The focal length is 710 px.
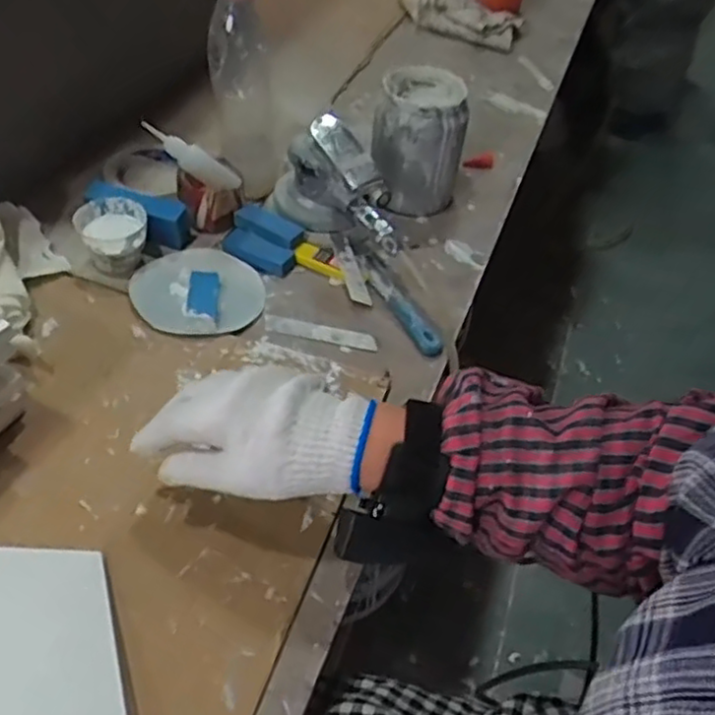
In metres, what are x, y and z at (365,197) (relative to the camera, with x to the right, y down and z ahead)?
(0.008, -0.152, 0.674)

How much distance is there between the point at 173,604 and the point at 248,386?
145 millimetres

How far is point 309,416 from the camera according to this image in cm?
41.6

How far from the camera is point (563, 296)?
187.3 cm

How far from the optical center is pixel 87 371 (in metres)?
0.572

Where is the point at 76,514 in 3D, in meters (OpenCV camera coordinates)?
(-0.192, 0.107, 0.484)

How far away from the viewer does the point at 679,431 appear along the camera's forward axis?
0.381 metres

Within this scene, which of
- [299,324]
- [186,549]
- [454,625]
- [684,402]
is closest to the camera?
[684,402]

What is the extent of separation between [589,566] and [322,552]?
174 mm

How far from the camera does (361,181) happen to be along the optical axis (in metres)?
0.673

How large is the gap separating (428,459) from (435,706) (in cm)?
20.8

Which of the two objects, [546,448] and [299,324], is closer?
[546,448]

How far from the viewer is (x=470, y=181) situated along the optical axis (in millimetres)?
836

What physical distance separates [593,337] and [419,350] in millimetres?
1480

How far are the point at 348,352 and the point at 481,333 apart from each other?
1.375 metres

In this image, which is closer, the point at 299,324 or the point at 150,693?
the point at 150,693

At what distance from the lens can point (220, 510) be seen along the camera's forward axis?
1.624 feet

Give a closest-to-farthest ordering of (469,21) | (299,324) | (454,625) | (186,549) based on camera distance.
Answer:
(186,549) → (299,324) → (469,21) → (454,625)

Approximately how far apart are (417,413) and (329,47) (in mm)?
955

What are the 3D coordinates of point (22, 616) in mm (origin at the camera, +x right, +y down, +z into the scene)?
(-187, 144, 395)

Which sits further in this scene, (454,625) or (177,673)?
(454,625)

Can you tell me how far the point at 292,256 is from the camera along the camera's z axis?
685 mm

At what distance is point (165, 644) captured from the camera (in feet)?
1.387
